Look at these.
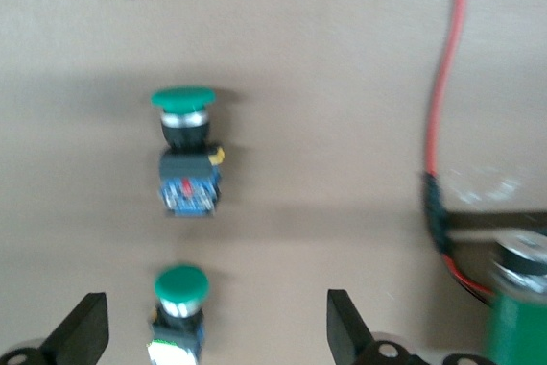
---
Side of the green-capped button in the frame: left.
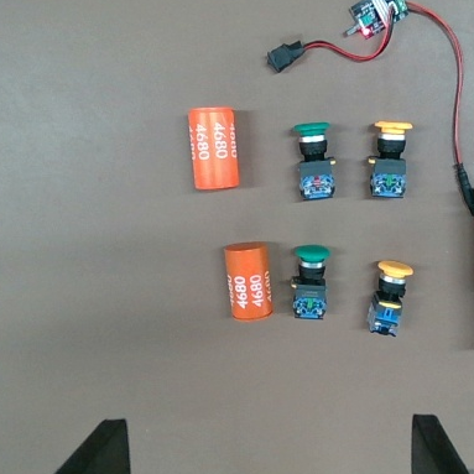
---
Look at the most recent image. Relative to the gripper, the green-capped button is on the right.
